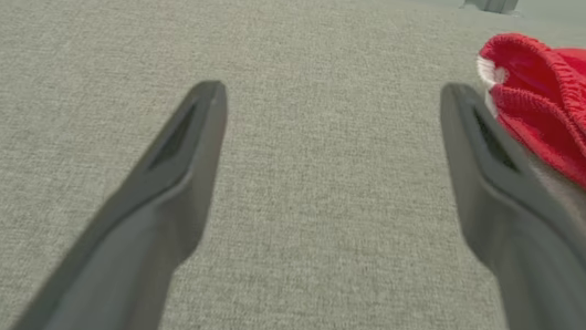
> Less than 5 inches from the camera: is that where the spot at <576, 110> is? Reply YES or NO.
NO
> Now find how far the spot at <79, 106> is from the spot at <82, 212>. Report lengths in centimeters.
7.0 centimeters
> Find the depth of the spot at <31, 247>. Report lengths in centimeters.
21.6 centimeters
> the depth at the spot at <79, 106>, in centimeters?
27.5 centimeters
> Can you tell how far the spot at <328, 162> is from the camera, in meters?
0.260 meters
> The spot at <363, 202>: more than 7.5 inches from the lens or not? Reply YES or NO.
YES
